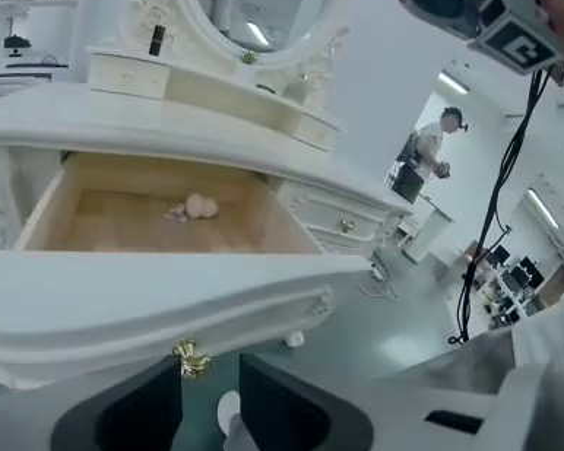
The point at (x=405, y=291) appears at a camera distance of 213.2 cm.
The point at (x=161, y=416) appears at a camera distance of 5.9 cm.
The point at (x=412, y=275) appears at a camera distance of 253.9 cm.
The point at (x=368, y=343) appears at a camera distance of 130.2 cm.
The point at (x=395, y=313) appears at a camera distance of 172.9 cm.
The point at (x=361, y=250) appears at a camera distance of 62.4 cm.
